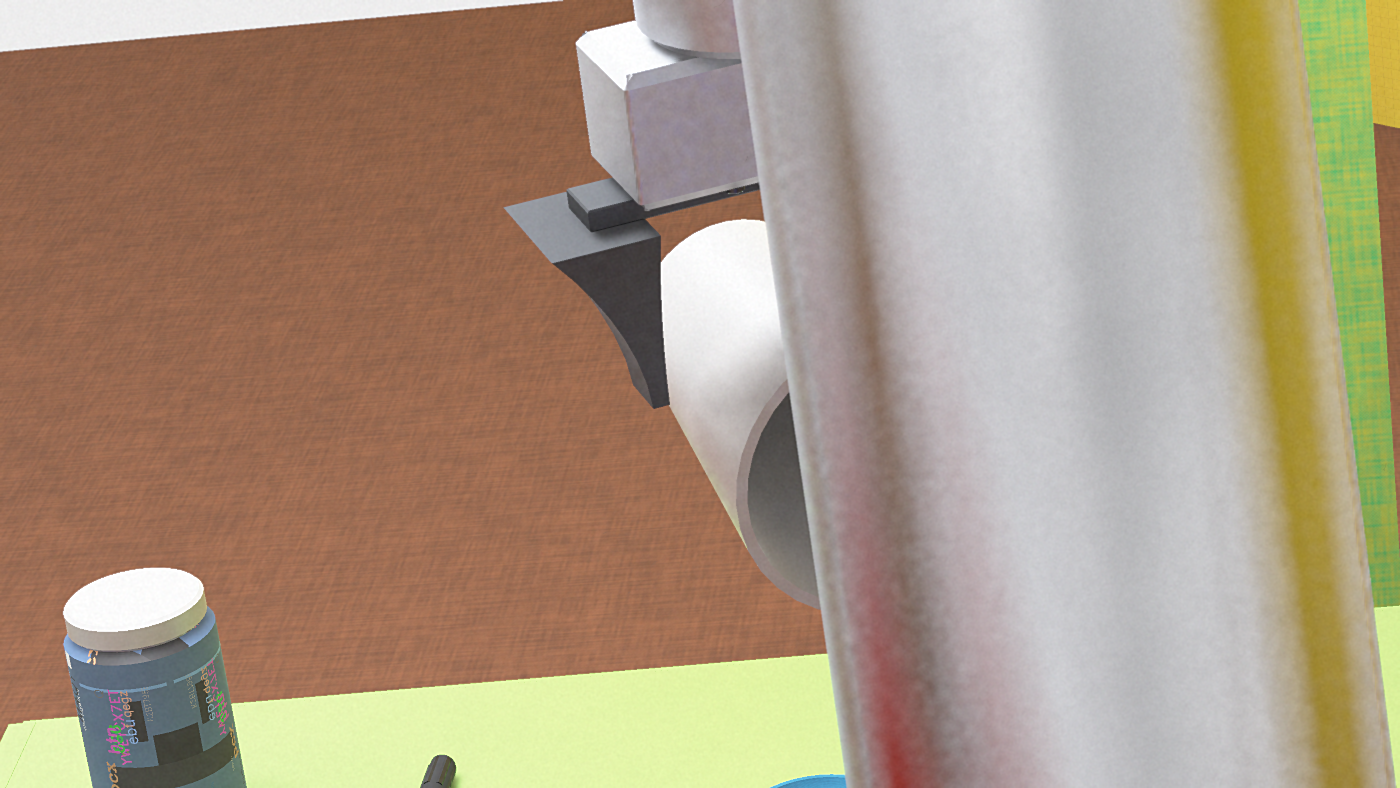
(1) Tell me the distance between the camera and the surface at column 704, row 385. (in centimetres) A rough figure will do. Write numbers in words.
Solution: one hundred one centimetres
(2) Which is nearer to the camera, would you say: the surface at column 449, row 197 or the surface at column 421, row 595?
Solution: the surface at column 421, row 595
(3) Find the real distance, not the image one, between the surface at column 449, row 197 and the surface at column 421, row 595. (in centimetres) A rough figure will do. Write numbers in words.
Solution: one hundred six centimetres
(4) Estimate the distance from the camera to the surface at column 647, row 391. (in centimetres) A rough figure will do. Write numbers in words.
Solution: one hundred one centimetres
(5) Distance from camera to the surface at column 1263, row 200: does it exceed 70 centimetres?
Solution: no
